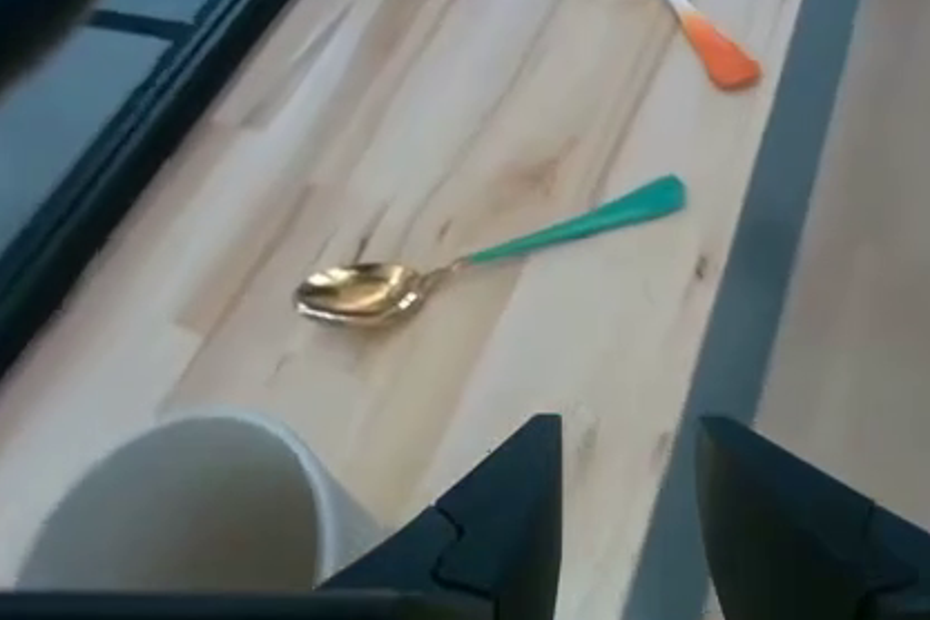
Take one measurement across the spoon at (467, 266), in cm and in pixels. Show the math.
True size ≈ 17.3 cm
Edges: (300, 312), (681, 209)
Size in pixels = √((681 − 300)² + (312 − 209)²) = 395 px
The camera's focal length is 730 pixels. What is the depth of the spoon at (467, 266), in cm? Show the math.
Distance from the camera = focal length × true size ÷ size in pixels = 730 × 17.3 ÷ 395 = 32.0 cm
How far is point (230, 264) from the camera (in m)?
0.348
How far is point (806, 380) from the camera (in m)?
0.261
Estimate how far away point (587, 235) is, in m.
0.311
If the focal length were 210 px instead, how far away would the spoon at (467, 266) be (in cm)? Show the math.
Distance from the camera = focal length × true size ÷ size in pixels = 210 × 17.3 ÷ 395 = 9.2 cm
